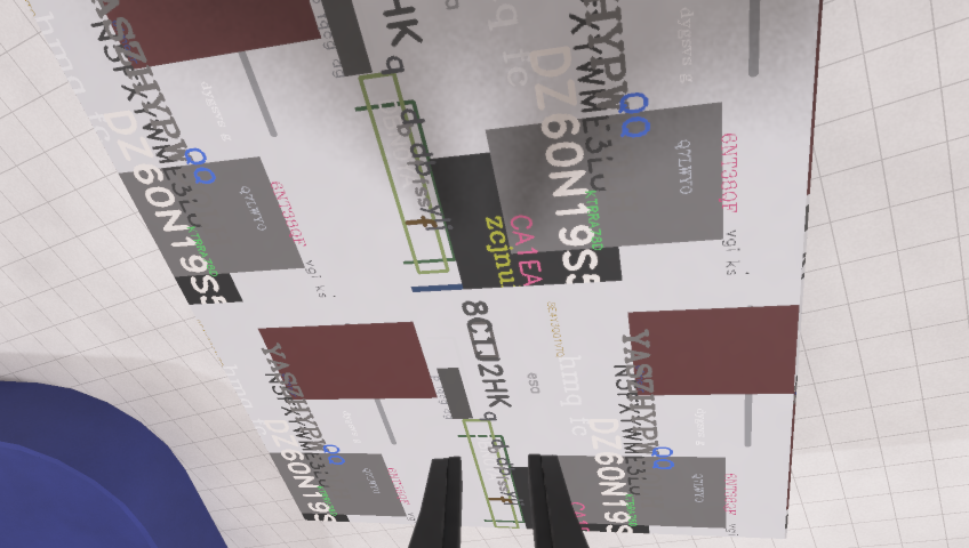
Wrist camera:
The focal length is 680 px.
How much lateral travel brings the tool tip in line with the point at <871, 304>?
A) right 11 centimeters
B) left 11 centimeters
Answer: A
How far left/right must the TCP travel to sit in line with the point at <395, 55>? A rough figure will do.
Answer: Left 2 centimeters
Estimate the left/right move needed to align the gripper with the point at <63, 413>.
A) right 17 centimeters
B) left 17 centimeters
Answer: B
